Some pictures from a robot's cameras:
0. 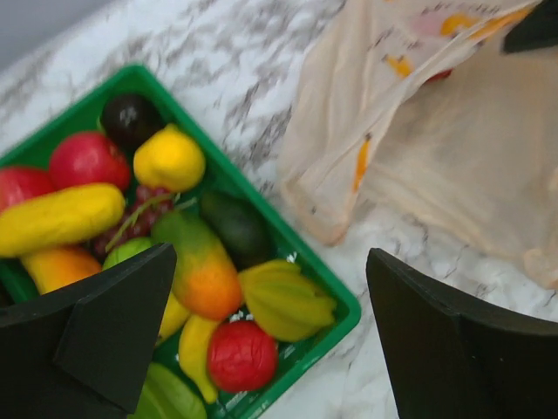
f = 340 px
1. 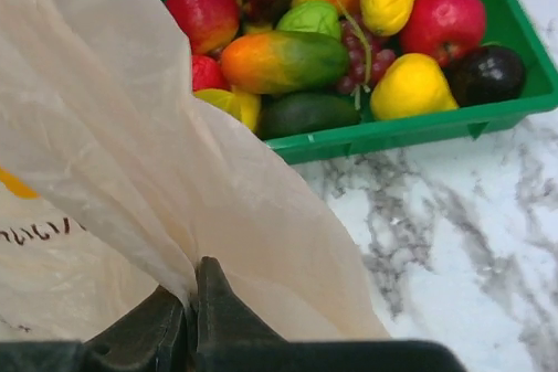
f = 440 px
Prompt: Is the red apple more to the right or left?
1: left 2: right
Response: 2

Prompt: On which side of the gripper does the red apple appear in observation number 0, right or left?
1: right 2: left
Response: 2

